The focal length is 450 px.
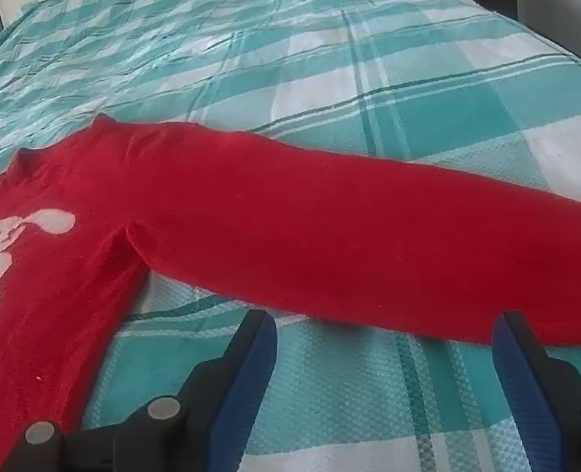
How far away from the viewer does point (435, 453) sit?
0.143 meters

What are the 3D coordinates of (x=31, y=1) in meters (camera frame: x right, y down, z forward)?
(-1.123, -0.905, 1.446)

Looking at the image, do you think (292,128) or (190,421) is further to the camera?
(292,128)

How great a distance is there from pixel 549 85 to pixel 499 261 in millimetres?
164

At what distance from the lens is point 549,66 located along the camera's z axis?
28.5 cm

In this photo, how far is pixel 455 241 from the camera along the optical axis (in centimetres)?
20.8

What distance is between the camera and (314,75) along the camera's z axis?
0.413m

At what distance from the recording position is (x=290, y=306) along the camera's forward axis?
221 mm

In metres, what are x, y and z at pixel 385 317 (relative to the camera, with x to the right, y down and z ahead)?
(0.042, 0.037, 0.196)

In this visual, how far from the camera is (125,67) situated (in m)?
0.810

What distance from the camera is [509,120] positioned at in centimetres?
25.9

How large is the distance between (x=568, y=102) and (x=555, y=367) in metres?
0.240

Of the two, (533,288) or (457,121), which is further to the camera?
(457,121)

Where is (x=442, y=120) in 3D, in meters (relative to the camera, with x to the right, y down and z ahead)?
(0.101, -0.078, 0.284)

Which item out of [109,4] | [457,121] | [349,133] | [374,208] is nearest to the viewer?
[374,208]

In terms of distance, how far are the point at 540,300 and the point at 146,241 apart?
234 mm

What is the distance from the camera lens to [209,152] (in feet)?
1.149

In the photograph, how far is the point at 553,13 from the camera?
4.380ft

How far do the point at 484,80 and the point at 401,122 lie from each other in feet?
0.254

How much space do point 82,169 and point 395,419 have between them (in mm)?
363

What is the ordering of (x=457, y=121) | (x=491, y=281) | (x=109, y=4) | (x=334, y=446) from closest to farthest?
(x=334, y=446) < (x=491, y=281) < (x=457, y=121) < (x=109, y=4)

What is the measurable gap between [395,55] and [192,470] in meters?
0.395
